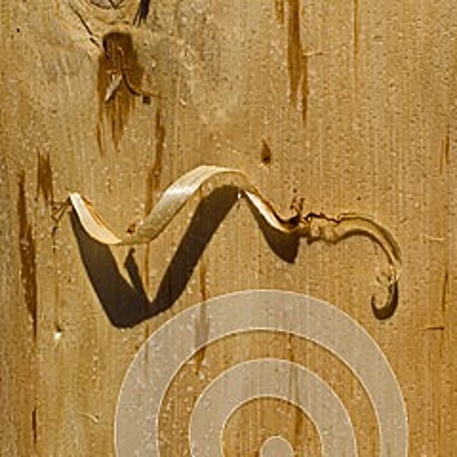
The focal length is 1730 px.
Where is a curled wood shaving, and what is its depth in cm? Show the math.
Position in the image: (259, 208)
Endpoints: (73, 193), (397, 246)
Size in pixels = √((397 − 73)² + (246 − 193)²) = 328 px
Physical size ≈ 9.2 cm
Distance = focal length × physical size ÷ size in pixels = 1730 × 9.2 ÷ 328 = 48.5 cm
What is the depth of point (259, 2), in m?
0.483
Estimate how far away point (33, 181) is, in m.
0.488
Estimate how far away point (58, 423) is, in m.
0.493
